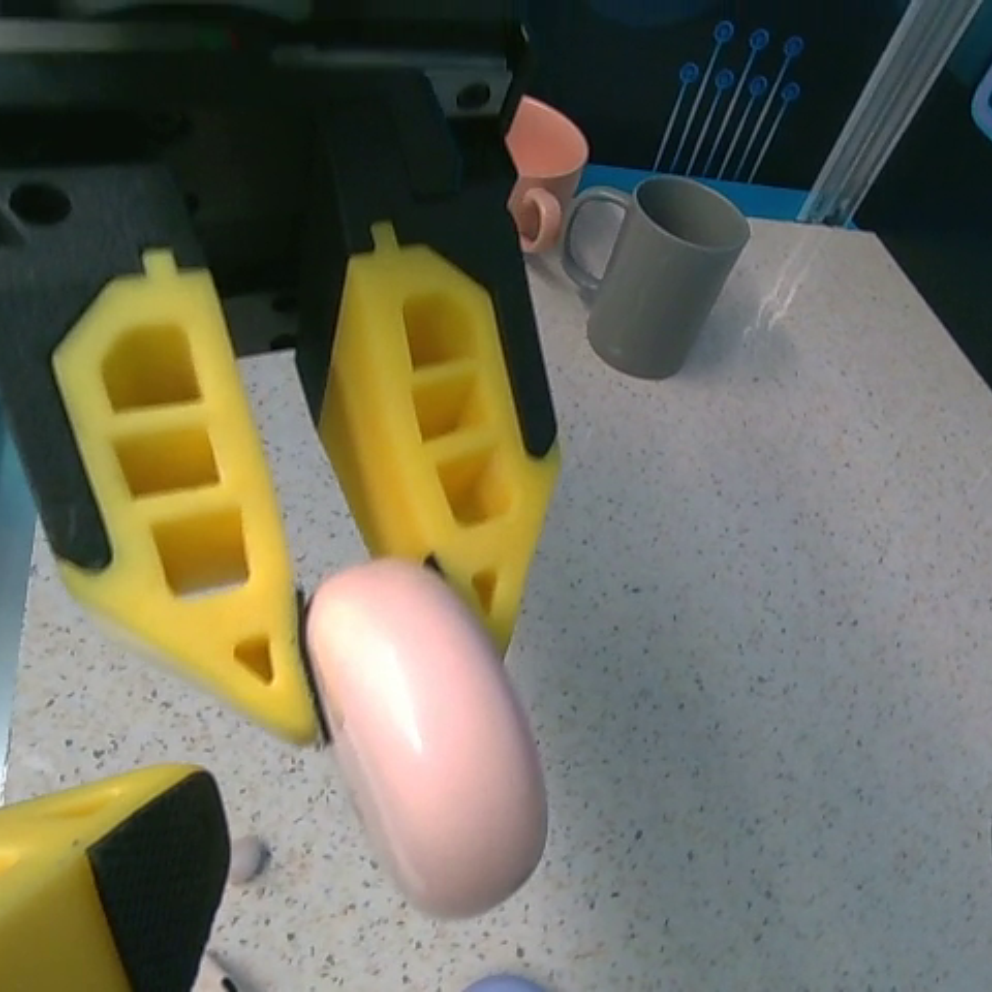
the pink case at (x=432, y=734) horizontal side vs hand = Left
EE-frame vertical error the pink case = 0.8 centimeters up
